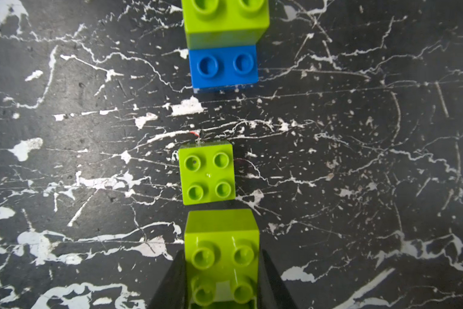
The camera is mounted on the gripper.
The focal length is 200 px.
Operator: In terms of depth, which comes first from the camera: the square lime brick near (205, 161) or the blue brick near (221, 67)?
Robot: blue brick
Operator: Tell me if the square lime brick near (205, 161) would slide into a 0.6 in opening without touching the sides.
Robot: No.
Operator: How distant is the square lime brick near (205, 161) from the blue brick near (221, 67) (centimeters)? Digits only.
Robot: 5.0
